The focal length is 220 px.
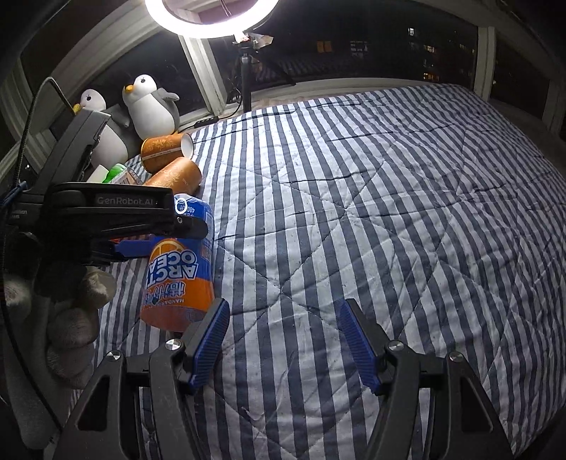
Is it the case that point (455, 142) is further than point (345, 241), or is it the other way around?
point (455, 142)

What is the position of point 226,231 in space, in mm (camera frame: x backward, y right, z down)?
(-238, -64, -16)

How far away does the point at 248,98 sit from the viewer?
1.288 ft

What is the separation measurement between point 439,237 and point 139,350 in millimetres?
332

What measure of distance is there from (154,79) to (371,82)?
60.9cm

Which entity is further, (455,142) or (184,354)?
(455,142)

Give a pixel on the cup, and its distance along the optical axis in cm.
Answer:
(175, 174), 24.1 cm

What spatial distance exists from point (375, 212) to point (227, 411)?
232 mm

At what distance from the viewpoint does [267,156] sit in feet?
0.993

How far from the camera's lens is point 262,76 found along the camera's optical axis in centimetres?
45.6

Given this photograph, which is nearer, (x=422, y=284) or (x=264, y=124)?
(x=422, y=284)

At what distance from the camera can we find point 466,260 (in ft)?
0.517

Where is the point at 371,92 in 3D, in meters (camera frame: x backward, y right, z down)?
(-0.357, 0.189, -0.330)

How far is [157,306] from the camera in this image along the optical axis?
13.3 cm

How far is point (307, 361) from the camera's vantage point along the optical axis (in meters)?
0.152

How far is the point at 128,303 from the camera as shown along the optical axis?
0.212 metres

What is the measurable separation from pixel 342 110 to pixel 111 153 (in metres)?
0.587

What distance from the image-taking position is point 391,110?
32.3 centimetres
